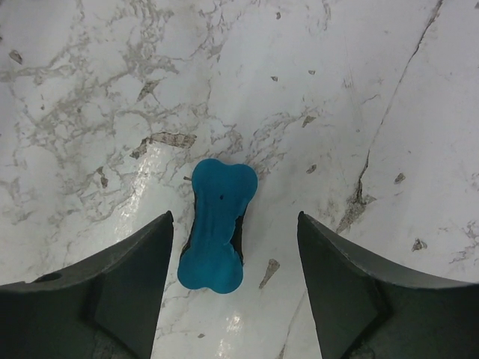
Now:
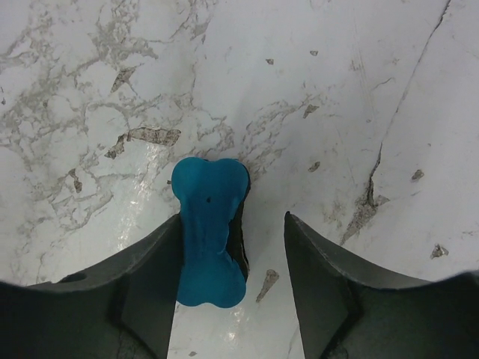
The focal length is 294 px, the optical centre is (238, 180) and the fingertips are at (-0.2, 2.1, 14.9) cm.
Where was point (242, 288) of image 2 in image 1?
[240, 276]
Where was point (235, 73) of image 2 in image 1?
[244, 88]
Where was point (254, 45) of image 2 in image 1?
[261, 65]
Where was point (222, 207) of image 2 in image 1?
[232, 204]
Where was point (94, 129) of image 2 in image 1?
[121, 133]
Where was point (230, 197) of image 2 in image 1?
[240, 196]
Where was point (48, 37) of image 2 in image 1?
[84, 53]
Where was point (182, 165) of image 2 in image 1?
[200, 166]
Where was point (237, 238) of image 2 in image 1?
[240, 231]
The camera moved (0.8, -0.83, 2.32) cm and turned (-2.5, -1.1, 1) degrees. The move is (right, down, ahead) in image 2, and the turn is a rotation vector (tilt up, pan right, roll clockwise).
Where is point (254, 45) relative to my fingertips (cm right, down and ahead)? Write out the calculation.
Same point in image 1: (261, 65)
Lens distortion: small
Without the rotation = (261, 65) rotated by (2.5, 1.1, -1) degrees = (265, 49)
Shift in x = 265 - 254 = 11 px
Pixels from centre = 265 - 238 = 27 px
Depth = (focal length * move right - pixels from centre * move ahead) / shift = (294 * 0.8 - 27 * 2.32) / 11 = (235.2 - 62.64) / 11 = 172.56 / 11 = 15.7 cm
Right of the camera = (x - centre x) * depth / focal length = (254 - 238) * 15.7 / 294 = 0.9 cm
Down from the camera = (y - centre y) * depth / focal length = (45 - 180) * 15.7 / 294 = -7.2 cm
Offset = (right, down, depth) - fingertips = (0.9, -7.2, 15.7) - (-0.2, 2.1, 14.9) = (1.1, -9.3, 0.8) cm
Would the fingertips close on that exact spot? no
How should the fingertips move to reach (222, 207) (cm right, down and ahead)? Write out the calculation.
Same point in image 1: (232, 204)
Lens distortion: small
Without the rotation = (232, 204) rotated by (2.5, 1.1, -1) degrees = (238, 191)
Shift in x = 238 - 222 = 16 px
Pixels from centre = 238 - 238 = 0 px
Depth = (focal length * move right - pixels from centre * move ahead) / shift = (294 * 0.8 - 0 * 2.32) / 16 = (235.2 - 0) / 16 = 235.2 / 16 = 14.7 cm
Right of the camera = (x - centre x) * depth / focal length = (222 - 238) * 14.7 / 294 = -0.8 cm
Down from the camera = (y - centre y) * depth / focal length = (207 - 180) * 14.7 / 294 = 1.3 cm
Offset = (right, down, depth) - fingertips = (-0.8, 1.3, 14.7) - (-0.2, 2.1, 14.9) = (-0.6, -0.8, -0.2) cm
Would the fingertips close on that exact spot? yes
